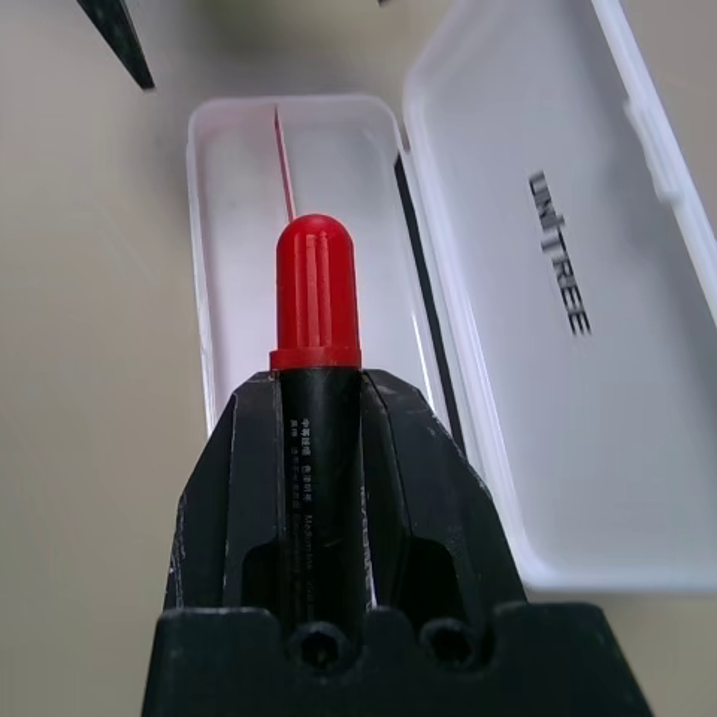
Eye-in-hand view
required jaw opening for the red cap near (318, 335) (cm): 1.6
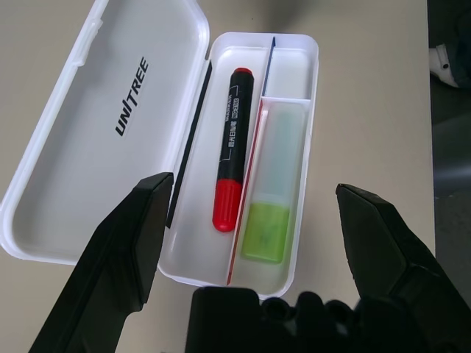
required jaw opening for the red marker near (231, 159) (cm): 1.7
